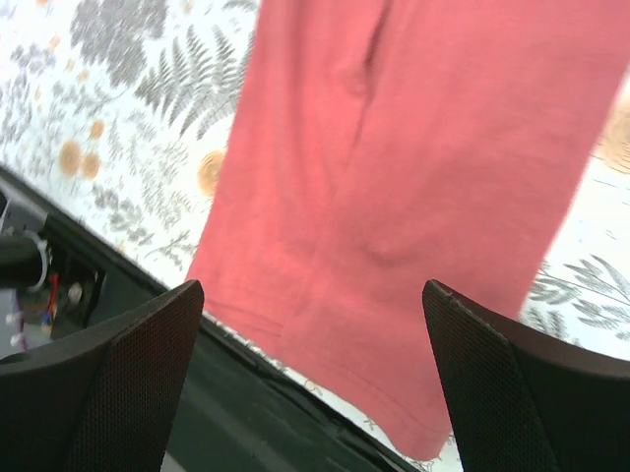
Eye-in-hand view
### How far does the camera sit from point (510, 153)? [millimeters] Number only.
227

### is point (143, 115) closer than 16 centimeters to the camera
No.

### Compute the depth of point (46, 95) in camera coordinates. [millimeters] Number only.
451

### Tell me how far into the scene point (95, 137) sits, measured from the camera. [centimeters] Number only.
40.7

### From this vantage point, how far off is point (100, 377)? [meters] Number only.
0.080

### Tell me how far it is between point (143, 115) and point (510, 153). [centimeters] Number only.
32.6

